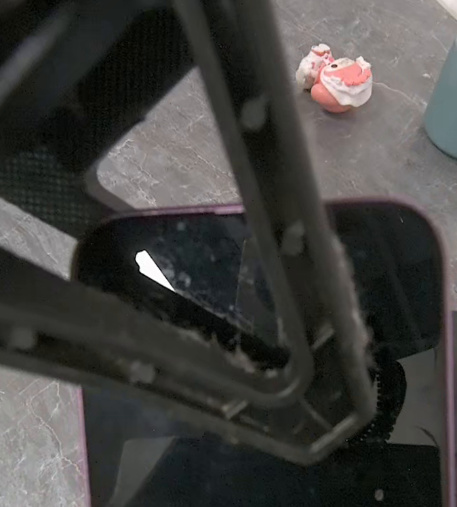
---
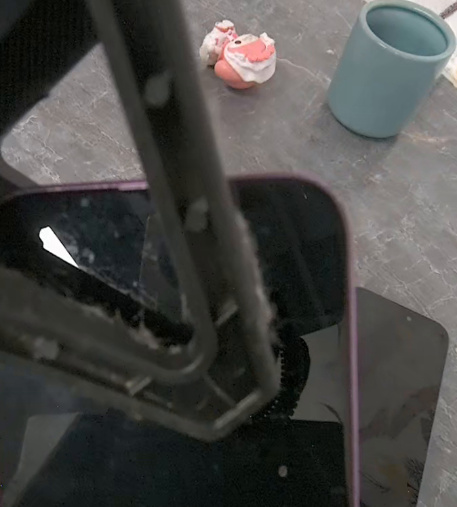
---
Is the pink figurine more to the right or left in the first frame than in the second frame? right
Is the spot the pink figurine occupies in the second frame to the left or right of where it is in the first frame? left
